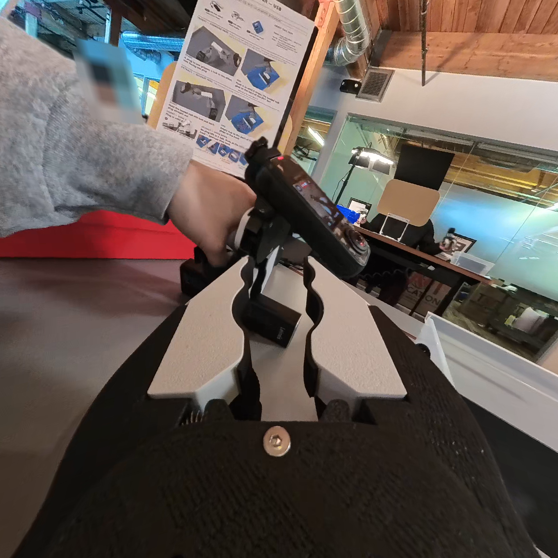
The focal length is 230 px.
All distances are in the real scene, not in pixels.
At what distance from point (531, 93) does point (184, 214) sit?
4.419m

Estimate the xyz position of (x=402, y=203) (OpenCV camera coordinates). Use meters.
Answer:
(0.836, -0.512, 1.582)

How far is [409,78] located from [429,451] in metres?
4.656

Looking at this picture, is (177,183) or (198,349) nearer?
(198,349)

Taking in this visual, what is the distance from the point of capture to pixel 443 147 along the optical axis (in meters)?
3.333

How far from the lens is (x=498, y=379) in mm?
284

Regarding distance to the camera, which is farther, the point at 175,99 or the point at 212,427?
the point at 175,99

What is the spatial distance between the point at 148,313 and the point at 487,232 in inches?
160.96

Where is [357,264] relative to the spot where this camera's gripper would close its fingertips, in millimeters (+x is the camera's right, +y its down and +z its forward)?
(60, 3, 27)

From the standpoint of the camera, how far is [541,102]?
8.746 feet

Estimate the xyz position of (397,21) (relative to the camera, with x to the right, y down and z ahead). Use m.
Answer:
(1.559, -3.396, 3.089)

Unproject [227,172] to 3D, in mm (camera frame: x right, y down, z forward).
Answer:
(-133, -276, 607)

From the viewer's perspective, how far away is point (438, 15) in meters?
2.795

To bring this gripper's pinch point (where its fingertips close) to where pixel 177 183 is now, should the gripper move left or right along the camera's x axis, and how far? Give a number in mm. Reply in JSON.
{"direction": "left", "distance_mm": 78}

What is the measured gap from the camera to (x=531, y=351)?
119.40 inches

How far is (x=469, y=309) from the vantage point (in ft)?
11.459

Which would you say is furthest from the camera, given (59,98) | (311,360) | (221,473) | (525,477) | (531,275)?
(531,275)

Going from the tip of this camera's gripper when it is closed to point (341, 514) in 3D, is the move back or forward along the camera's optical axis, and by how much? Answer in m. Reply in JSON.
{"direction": "back", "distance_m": 0.113}

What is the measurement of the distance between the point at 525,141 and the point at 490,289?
1841 millimetres

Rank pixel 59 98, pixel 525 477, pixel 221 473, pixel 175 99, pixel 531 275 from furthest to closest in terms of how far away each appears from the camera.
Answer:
1. pixel 531 275
2. pixel 175 99
3. pixel 525 477
4. pixel 59 98
5. pixel 221 473

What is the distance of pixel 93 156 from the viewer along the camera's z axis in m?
0.154

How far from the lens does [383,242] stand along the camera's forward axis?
1.764 meters

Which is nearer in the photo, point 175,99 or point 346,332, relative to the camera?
point 346,332

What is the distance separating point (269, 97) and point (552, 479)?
0.791 metres

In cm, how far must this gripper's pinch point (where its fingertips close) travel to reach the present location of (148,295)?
21.5

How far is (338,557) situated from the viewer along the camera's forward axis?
3.7cm

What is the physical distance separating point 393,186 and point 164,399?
6.074ft
